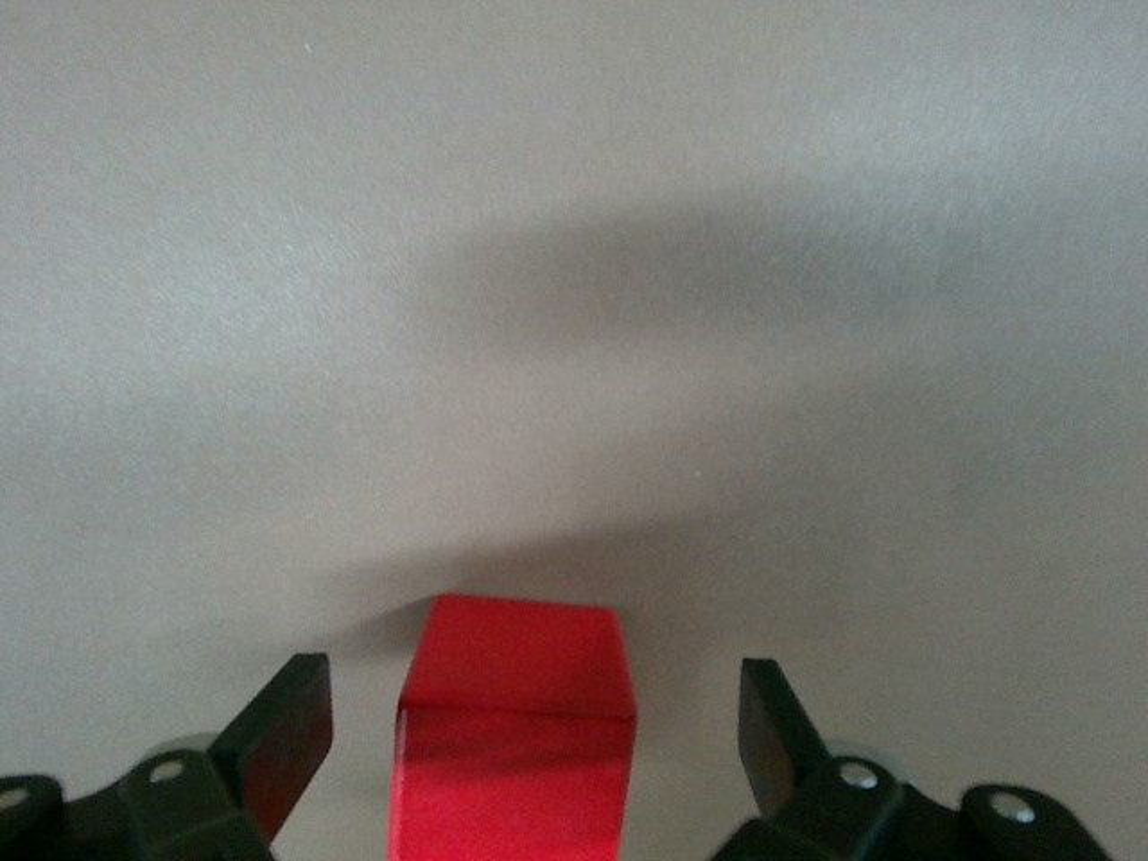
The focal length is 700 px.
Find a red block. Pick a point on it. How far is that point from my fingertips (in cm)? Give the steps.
Where the fingertips would meet: at (535, 701), depth ~ 16.4 cm
Red block: at (515, 704), depth ~ 14.6 cm
Ahead = object depth - fingertip depth = 14.6 - 16.4 = -1.8 cm
Right of the fingertips ~ -0.3 cm
Down from the fingertips ~ -0.6 cm
Straight-line distance = sqrt(ahead**2 + right**2 + down**2) = sqrt((-1.8)**2 + (-0.3)**2 + (-0.6)**2) = 1.9 cm
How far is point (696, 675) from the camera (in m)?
0.197
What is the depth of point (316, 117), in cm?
16.4
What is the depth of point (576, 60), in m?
0.163
